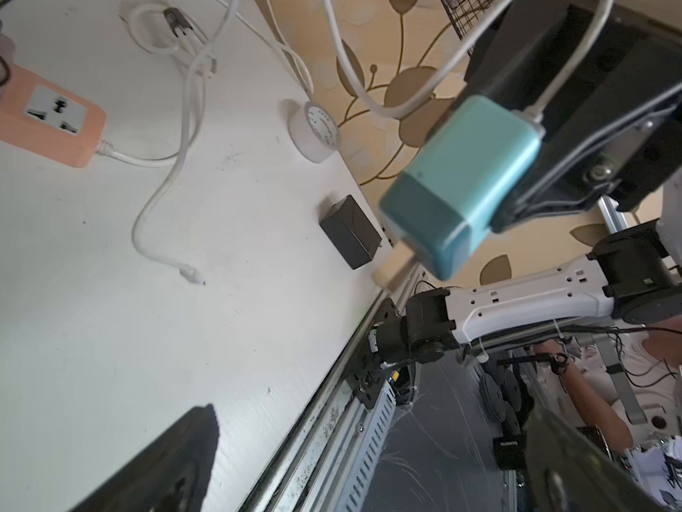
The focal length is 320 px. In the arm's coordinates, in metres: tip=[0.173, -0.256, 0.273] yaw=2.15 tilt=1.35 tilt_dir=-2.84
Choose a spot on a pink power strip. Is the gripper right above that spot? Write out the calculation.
Pink power strip: pixel (38, 116)
Where the gripper would land: (73, 500)
Gap right in the image ≈ -0.154 m
Gap up in the image ≈ 0.214 m
Image right, in the arm's axes = (cos(yaw), sin(yaw)) = (cos(2.15), sin(2.15)) = (-0.547, 0.837)
Image up, in the arm's axes = (-sin(yaw), cos(yaw)) = (-0.837, -0.547)
Move = gap right × image right + gap up × image up = -0.154 × (-0.547, 0.837) + 0.214 × (-0.837, -0.547) = (-0.095, -0.246) m
Goal = tip + move = (0.173, -0.256) + (-0.095, -0.246) = (0.078, -0.502) m
Length of the move = √((-0.095)² + (-0.246)²) = 0.264 m
Lined up (within 0.02 m)? 0.264 ≥ 0.02, so no
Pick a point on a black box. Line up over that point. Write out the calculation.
Black box: pixel (351, 231)
Where the gripper would land: (73, 500)
Gap right in the image ≈ 0.189 m
Gap up in the image ≈ 0.346 m
Image right, in the arm's axes = (cos(yaw), sin(yaw)) = (cos(2.15), sin(2.15)) = (-0.547, 0.837)
Image up, in the arm's axes = (-sin(yaw), cos(yaw)) = (-0.837, -0.547)
Move = gap right × image right + gap up × image up = 0.189 × (-0.547, 0.837) + 0.346 × (-0.837, -0.547) = (-0.393, -0.031) m
Goal = tip + move = (0.173, -0.256) + (-0.393, -0.031) = (-0.220, -0.287) m
Length of the move = √((-0.393)² + (-0.031)²) = 0.394 m
Lined up before moving (within 0.02 m)? 0.394 ≥ 0.02, so no
